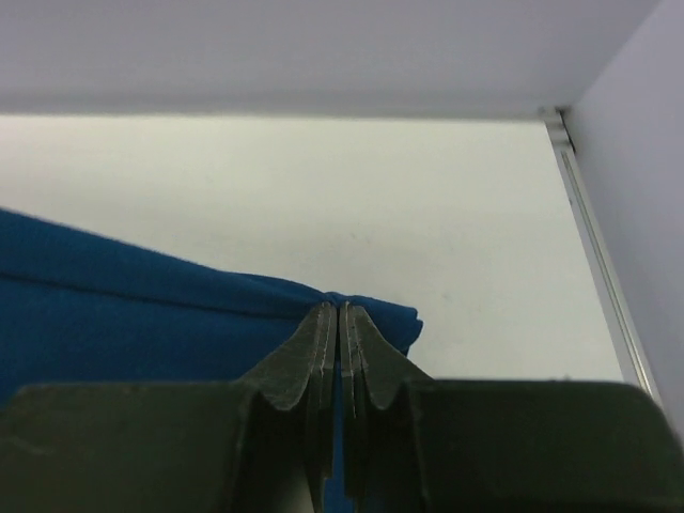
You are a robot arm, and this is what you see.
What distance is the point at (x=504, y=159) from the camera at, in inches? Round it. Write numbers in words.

Twenty-one inches

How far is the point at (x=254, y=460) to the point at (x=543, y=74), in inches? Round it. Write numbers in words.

Twenty-three inches

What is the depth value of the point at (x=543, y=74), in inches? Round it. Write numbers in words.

Twenty inches

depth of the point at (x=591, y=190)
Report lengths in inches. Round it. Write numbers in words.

Twenty-one inches

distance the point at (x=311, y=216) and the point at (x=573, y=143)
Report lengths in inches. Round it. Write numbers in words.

Fifteen inches

